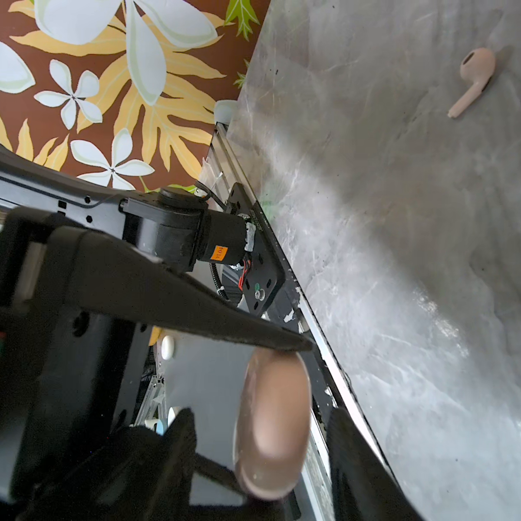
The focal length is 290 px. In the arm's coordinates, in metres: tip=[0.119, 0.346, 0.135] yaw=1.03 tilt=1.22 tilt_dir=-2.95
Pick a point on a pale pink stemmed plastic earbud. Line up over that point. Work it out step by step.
Pale pink stemmed plastic earbud: pixel (478, 66)
Spot straight below the gripper: (256, 426)
Offset right in the image ≈ 0.045 m
Offset up in the image ≈ 0.161 m
Image right, in the arm's axes = (cos(yaw), sin(yaw)) = (cos(1.03), sin(1.03)) = (0.515, 0.857)
Image up, in the arm's axes = (-sin(yaw), cos(yaw)) = (-0.857, 0.515)
Move = offset right · image right + offset up · image up = 0.045 · (0.515, 0.857) + 0.161 · (-0.857, 0.515) = (-0.115, 0.121) m
Goal = tip + move = (0.119, 0.346) + (-0.115, 0.121) = (0.004, 0.467) m
Length of the move = √((-0.115)² + 0.121²) = 0.167 m
Already lined up (within 0.02 m)? 0.167 ≥ 0.02, so no
